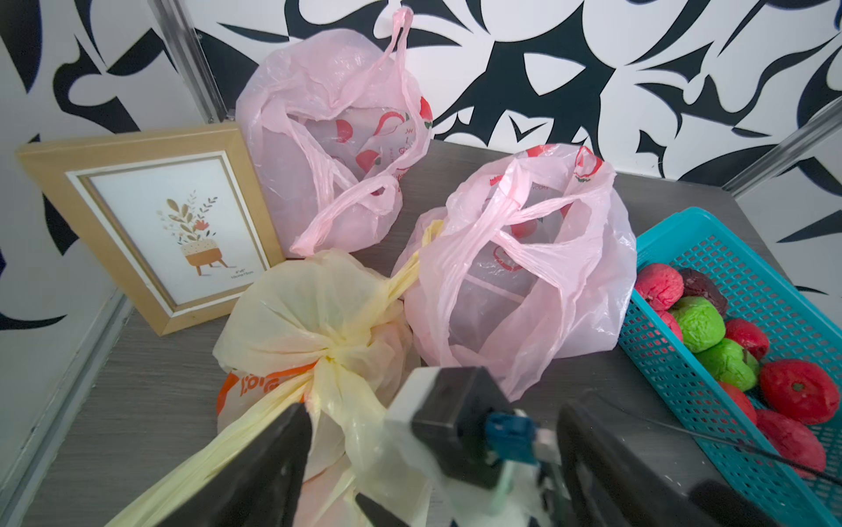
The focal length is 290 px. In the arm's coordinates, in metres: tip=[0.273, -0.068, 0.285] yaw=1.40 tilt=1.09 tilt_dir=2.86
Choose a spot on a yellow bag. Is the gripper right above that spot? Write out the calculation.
Yellow bag: at (317, 323)
Spot straight below the gripper: (376, 459)
Gap right in the image ~ -0.065 m
Gap up in the image ~ 0.084 m
Image right, in the arm's axes = (cos(yaw), sin(yaw)) = (cos(1.40), sin(1.40)) = (0.170, 0.985)
Image up, in the arm's axes = (-sin(yaw), cos(yaw)) = (-0.985, 0.170)
Move = gap right * image right + gap up * image up = -0.065 * (0.170, 0.985) + 0.084 * (-0.985, 0.170) = (-0.094, -0.050) m
Goal = tip + move = (0.273, -0.068) + (-0.094, -0.050) = (0.179, -0.118) m
Distance to move = sqrt((-0.094)**2 + (-0.050)**2) = 0.106 m
Lined up (within 0.02 m)? 0.106 >= 0.02, so no
